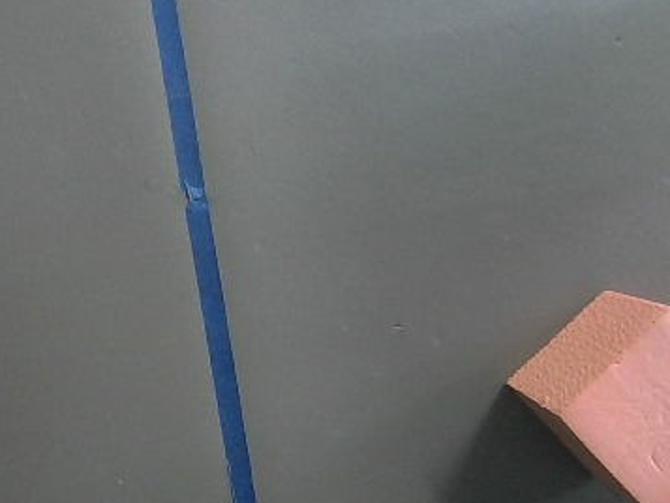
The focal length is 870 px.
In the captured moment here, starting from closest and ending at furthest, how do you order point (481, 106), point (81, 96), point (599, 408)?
point (599, 408)
point (81, 96)
point (481, 106)

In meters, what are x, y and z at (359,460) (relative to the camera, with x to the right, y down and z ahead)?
(0.010, 0.090, 0.375)

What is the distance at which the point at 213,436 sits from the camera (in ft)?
1.198

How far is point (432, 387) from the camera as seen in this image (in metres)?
0.378

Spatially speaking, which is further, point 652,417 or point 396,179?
point 396,179

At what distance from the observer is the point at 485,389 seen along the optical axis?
38.1cm

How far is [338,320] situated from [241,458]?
72mm

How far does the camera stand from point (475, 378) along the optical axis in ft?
1.248

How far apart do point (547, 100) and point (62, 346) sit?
8.98 inches

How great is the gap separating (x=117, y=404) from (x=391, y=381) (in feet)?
0.381

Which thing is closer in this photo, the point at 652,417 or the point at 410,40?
the point at 652,417

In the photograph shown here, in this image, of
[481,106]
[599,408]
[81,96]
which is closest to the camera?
[599,408]

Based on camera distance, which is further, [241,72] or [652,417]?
[241,72]

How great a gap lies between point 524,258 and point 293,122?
115mm

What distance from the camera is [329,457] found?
0.373 metres

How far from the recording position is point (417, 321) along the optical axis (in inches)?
14.78

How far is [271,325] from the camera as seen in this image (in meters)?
0.366

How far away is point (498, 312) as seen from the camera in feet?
1.248

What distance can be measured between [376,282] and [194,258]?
78mm

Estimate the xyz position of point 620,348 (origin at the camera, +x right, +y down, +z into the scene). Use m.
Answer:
(0.107, 0.036, 0.334)

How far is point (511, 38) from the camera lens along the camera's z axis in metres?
0.375

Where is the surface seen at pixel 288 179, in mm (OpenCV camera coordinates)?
(-20, -30, 364)

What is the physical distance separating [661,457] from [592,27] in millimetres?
179
